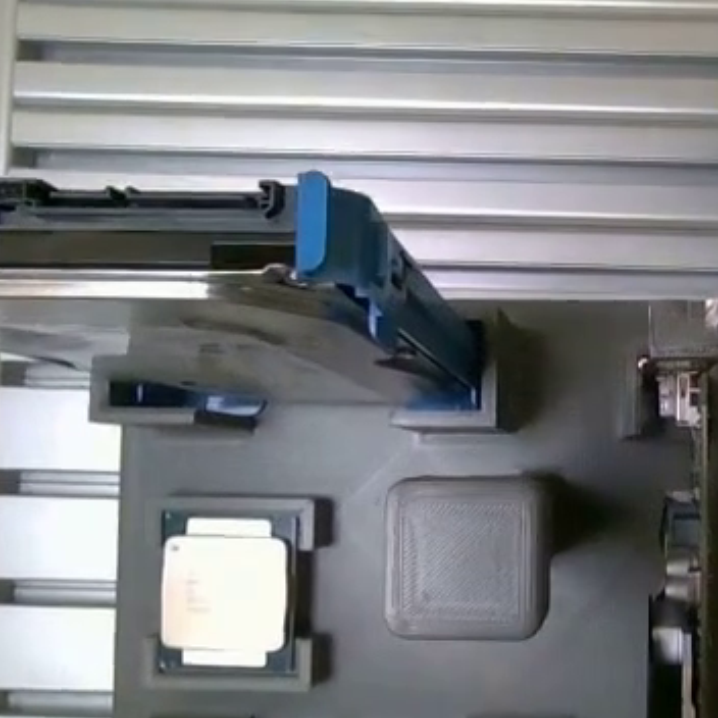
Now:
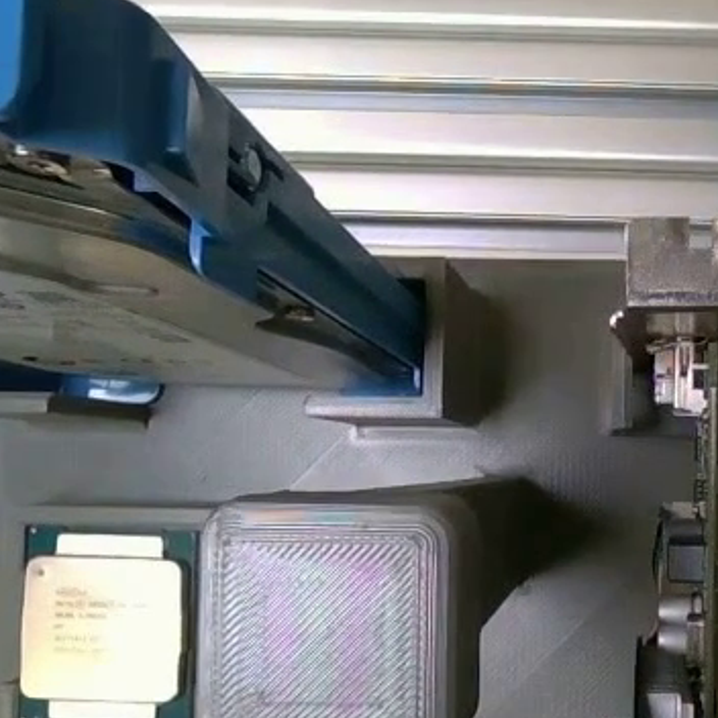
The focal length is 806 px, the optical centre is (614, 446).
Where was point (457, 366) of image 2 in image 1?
[505, 386]
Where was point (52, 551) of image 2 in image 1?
[183, 532]
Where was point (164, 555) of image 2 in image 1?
[271, 535]
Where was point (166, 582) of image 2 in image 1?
[274, 555]
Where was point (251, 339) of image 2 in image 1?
[366, 371]
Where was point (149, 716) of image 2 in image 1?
[261, 662]
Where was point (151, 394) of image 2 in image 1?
[256, 408]
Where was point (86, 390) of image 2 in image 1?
[205, 404]
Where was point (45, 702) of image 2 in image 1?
[180, 651]
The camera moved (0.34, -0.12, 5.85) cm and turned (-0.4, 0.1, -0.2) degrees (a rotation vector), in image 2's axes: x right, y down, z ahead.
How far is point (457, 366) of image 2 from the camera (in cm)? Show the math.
Match in image 1: (505, 386)
Lens distortion: small
Without the rotation = (505, 386) rotated by (0.4, -0.1, 0.2) degrees = (504, 380)
Shift in x = 504 - 457 = 47 px
Pixels from centre = 504 - 614 = -110 px
Depth = (focal length * move right - pixels from centre * move ahead) / shift = (806 * 0.34 - (-110) * 5.85) / 47 = (274.04 - (-643.5)) / 47 = 917.54 / 47 = 19.5 cm
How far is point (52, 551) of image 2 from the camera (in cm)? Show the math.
Match in image 1: (183, 532)
Lens distortion: too large to triangulate
Depth by eye ~ 21.2 cm
